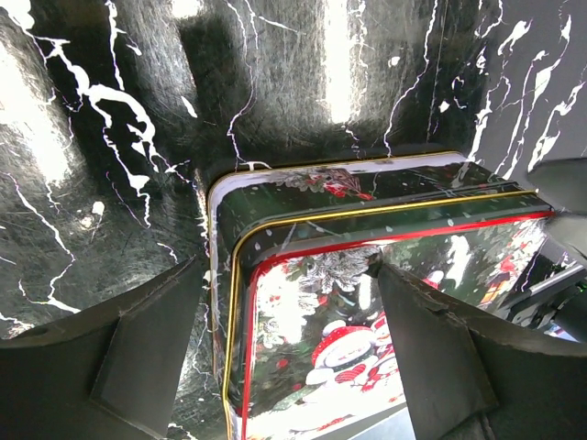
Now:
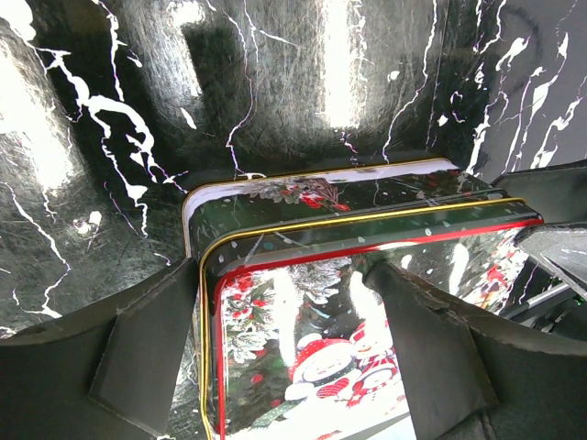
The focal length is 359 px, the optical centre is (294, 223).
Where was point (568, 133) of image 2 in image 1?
[571, 118]
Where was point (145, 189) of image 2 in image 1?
[147, 178]
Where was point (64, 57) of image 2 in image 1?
[63, 45]
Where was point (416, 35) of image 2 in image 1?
[417, 19]
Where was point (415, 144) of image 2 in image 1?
[416, 131]
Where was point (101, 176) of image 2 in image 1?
[103, 166]
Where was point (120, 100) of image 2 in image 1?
[120, 89]
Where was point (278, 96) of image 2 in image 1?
[278, 83]
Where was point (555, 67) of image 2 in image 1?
[558, 50]
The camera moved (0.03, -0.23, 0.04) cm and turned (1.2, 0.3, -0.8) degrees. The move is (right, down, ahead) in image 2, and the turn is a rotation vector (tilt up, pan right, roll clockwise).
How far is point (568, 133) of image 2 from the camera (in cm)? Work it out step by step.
Same point in image 1: (571, 118)
Lens distortion: small
Without the rotation = (571, 118) rotated by (-1.2, -0.3, 0.8) degrees = (568, 130)
Disparity in y = 130 - 133 = -3 px, too small to triangulate
Depth ~ 26.5 cm
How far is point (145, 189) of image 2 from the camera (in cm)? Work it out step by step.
Same point in image 1: (147, 178)
Lens distortion: small
Without the rotation = (147, 178) rotated by (-1.2, -0.3, 0.8) degrees = (146, 183)
Disparity in y = 183 - 189 = -6 px, too small to triangulate
Depth ~ 15.7 cm
